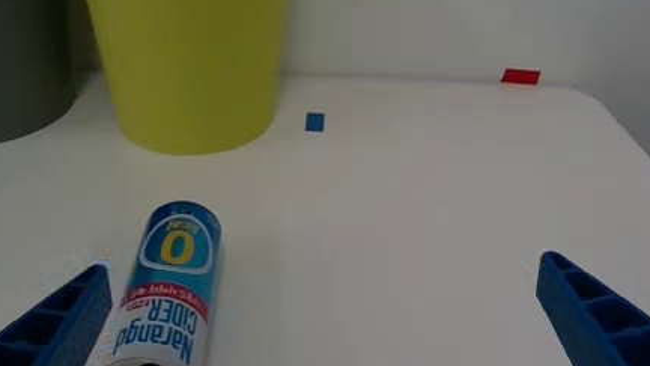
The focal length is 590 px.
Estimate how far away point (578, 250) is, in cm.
45.9
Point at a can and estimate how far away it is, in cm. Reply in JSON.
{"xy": [158, 342], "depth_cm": 30.4}
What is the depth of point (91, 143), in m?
0.559
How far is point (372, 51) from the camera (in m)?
0.696
